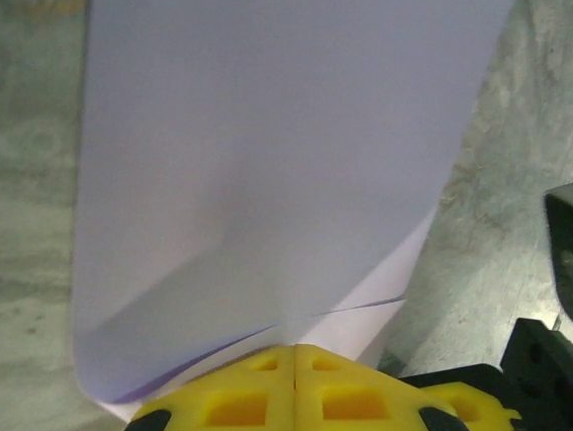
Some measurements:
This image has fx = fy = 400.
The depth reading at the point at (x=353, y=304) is 117 millimetres.
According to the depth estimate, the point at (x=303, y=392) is 68 millimetres from the camera.
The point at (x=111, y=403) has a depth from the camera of 67 millimetres.
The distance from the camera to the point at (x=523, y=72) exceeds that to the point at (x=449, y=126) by 31 millimetres.
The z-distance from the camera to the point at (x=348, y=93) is 86 millimetres.
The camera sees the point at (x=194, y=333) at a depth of 76 millimetres.
